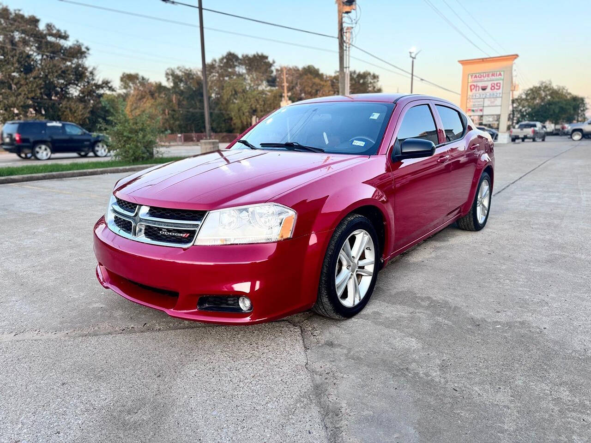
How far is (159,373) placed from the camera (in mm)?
2521

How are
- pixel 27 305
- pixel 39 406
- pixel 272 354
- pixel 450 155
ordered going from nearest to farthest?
1. pixel 39 406
2. pixel 272 354
3. pixel 27 305
4. pixel 450 155

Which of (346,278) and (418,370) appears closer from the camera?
(418,370)

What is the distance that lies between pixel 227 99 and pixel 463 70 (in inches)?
1122

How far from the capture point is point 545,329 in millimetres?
2977

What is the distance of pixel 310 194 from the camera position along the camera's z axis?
2.74 m

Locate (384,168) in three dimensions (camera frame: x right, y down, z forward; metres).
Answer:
(0.68, -0.40, 3.42)

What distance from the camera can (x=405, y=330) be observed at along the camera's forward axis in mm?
2975

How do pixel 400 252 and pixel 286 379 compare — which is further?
pixel 400 252

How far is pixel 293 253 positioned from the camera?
2.62 meters

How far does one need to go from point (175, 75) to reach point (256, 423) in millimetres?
61759

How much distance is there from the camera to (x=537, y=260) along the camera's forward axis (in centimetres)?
440

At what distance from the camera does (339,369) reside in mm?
2525

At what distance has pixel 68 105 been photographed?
123 feet

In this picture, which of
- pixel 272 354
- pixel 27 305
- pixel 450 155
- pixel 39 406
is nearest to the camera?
pixel 39 406

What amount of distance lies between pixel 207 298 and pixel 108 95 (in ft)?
157

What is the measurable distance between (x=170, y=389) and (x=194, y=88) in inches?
2296

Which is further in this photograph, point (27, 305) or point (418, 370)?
point (27, 305)

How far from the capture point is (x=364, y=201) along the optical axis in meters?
3.12

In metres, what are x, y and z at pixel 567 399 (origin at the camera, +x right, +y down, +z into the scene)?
(1.35, 0.88, 2.24)

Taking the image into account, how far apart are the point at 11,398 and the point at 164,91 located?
62.8 meters

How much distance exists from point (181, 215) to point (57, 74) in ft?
134

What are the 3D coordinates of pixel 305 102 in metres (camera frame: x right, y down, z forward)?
(0.10, -1.20, 4.54)
